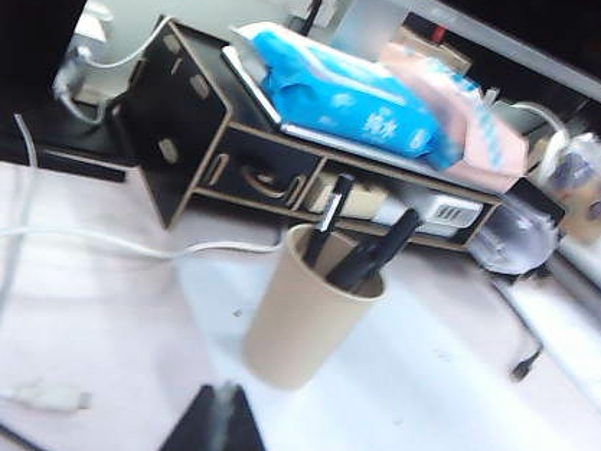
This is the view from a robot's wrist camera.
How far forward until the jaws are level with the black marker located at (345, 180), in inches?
12.8 in
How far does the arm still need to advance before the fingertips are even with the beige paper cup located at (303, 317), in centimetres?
24.2 cm
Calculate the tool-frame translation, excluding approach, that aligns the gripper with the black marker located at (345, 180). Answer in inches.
Right 1.8 in; down 6.4 in
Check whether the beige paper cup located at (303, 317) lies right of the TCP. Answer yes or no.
Yes
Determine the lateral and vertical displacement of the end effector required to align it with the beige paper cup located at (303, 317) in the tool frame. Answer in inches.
Right 0.6 in; down 8.4 in
